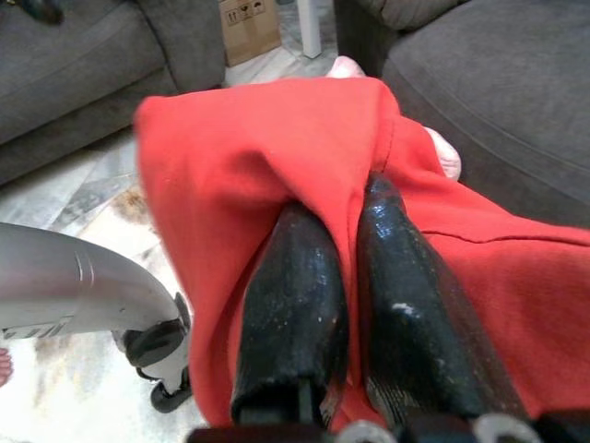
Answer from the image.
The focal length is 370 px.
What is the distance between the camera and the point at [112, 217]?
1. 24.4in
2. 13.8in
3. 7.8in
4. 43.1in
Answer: 4. 43.1in
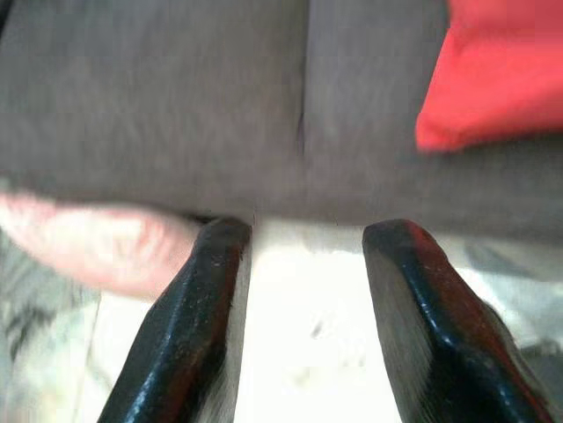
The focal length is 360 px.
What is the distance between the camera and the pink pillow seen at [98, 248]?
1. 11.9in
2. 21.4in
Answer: 2. 21.4in
